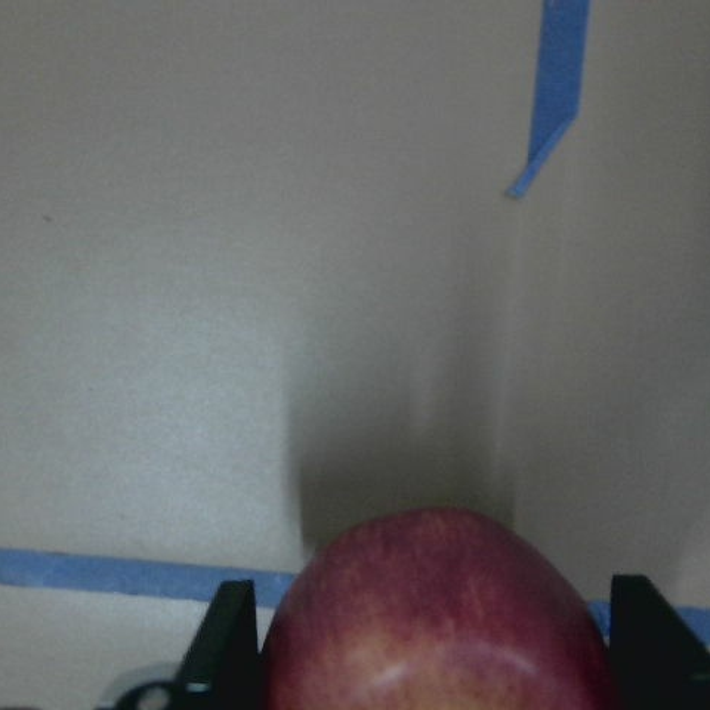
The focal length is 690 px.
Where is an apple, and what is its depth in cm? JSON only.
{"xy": [428, 610], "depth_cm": 11.9}
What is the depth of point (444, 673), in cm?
11.6
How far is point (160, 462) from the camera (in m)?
0.17
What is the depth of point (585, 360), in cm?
15.8
